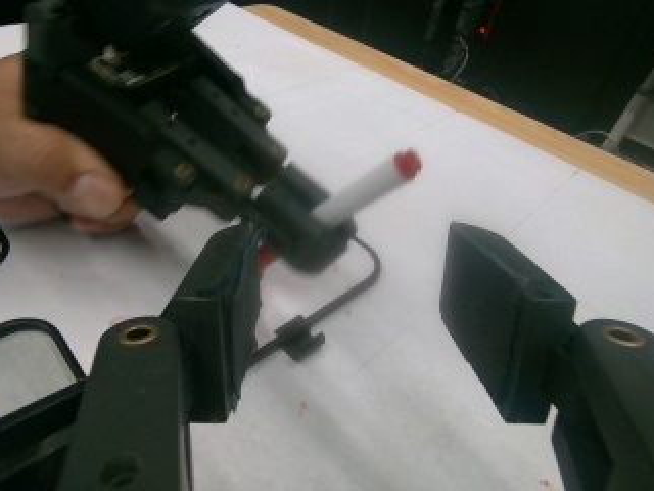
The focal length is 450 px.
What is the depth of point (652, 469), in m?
0.047
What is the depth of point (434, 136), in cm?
38.0
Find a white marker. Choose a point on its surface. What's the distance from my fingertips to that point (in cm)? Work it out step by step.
Where the fingertips would meet: at (351, 271), depth ≈ 11.2 cm
White marker: at (397, 170), depth ≈ 15.2 cm
Ahead = object depth − fingertip depth = 15.2 − 11.2 = 4.0 cm
Right of the fingertips ≈ 1.9 cm
Down from the fingertips ≈ -3.2 cm
Distance = √(ahead² + right² + down²) = √(4.0² + 1.9² + (-3.2)²) = 5.5 cm
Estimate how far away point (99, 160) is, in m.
0.155
